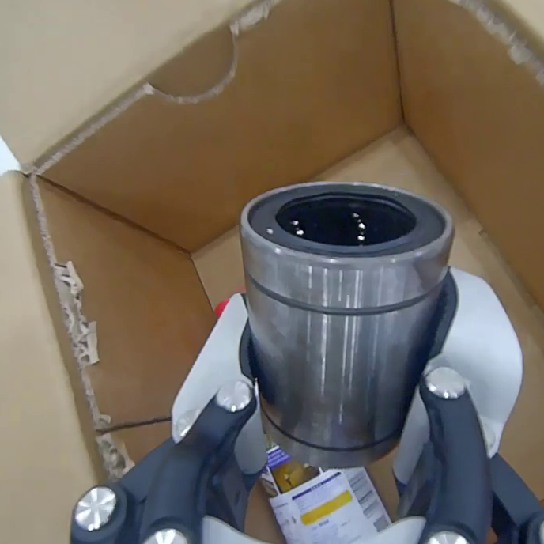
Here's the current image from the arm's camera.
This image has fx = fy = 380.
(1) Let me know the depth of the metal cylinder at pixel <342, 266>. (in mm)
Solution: 77 mm
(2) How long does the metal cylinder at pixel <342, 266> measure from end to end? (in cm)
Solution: 8.0 cm
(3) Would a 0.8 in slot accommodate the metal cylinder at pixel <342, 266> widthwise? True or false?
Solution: false
